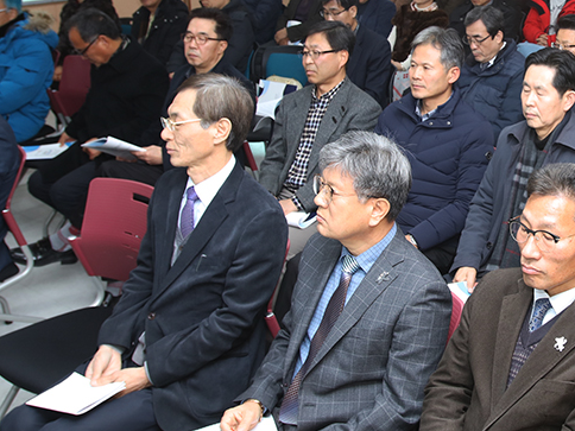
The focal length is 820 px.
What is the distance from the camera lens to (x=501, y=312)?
207cm

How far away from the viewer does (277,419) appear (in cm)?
237

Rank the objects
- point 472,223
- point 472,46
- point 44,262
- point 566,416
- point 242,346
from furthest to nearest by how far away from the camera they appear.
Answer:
point 44,262 > point 472,46 > point 472,223 > point 242,346 > point 566,416

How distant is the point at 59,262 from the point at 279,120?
5.54 ft

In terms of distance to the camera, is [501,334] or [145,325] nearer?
[501,334]

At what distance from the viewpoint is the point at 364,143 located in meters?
2.31

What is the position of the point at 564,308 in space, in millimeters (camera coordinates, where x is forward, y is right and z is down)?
(1991, 691, 233)

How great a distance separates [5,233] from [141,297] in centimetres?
116

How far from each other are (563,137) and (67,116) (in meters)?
4.03

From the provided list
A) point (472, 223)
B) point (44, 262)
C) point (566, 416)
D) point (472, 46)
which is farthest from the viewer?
point (44, 262)

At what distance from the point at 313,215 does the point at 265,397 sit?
1393 mm

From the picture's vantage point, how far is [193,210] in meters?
2.77

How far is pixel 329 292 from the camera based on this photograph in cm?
240

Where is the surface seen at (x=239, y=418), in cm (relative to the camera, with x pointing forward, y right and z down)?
(233, -13, 56)

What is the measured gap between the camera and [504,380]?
201 cm

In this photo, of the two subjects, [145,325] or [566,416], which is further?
[145,325]

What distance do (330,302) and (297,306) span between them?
12 cm

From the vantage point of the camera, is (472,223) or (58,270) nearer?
(472,223)

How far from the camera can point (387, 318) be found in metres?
2.16

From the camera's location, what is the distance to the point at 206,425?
257 cm

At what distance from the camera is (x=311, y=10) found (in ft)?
24.0

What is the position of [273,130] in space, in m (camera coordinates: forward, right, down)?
(4.12, -0.06, -0.42)

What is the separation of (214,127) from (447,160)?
120cm
